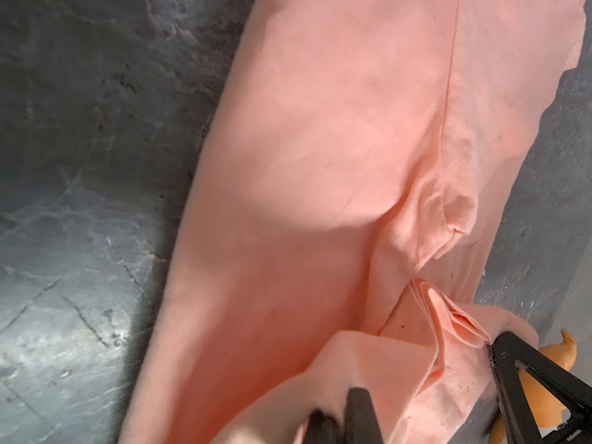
<question>depth of point (137, 319)
a: 12.0 centimeters
b: 17.5 centimeters</question>
<answer>a</answer>
<question>Please identify which of point (154, 135) and point (363, 158) is nearest the camera.
a: point (154, 135)
b: point (363, 158)</question>
<answer>a</answer>
<question>How far do you reckon point (83, 293) is from point (363, 158)?
a: 23.4 centimeters
b: 15.1 centimeters
c: 36.2 centimeters
d: 9.8 centimeters</question>
<answer>d</answer>
<question>What is the direct line distance between point (154, 135) and point (137, 319)?
a: 11.4 centimeters
b: 5.5 centimeters</question>
<answer>b</answer>
<question>Depth of point (261, 32) from the viewer?
a: 5.1 centimeters
b: 10.5 centimeters
c: 45.3 centimeters
d: 21.8 centimeters</question>
<answer>b</answer>
<question>Find the depth of point (293, 38).
a: 7.6 centimeters
b: 10.8 centimeters</question>
<answer>b</answer>
<question>Say how far point (293, 38) is from point (261, 32).</question>
<answer>1.0 centimeters</answer>
